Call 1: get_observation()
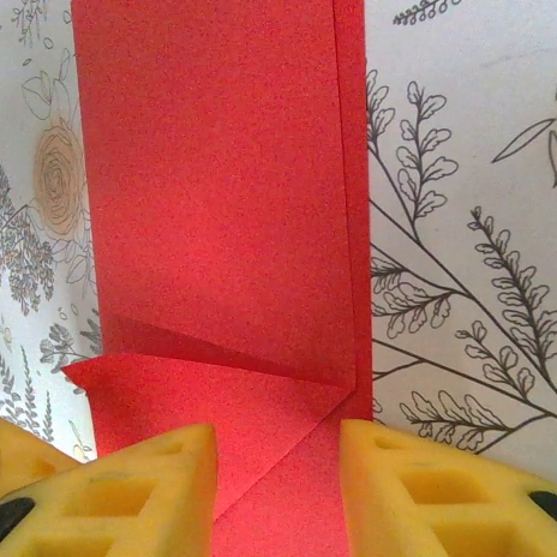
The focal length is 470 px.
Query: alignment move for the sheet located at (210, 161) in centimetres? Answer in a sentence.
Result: Adjust 1.6 cm left and 4.7 cm up.
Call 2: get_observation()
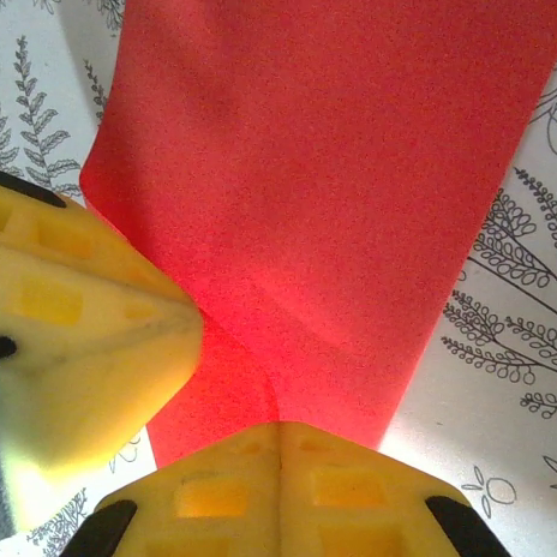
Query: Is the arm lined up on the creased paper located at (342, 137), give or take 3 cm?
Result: No
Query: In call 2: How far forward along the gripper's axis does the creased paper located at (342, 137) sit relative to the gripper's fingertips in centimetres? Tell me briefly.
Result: 3.1 cm ahead.
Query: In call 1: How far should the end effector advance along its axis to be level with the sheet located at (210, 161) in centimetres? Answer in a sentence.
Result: It's 4.4 cm.
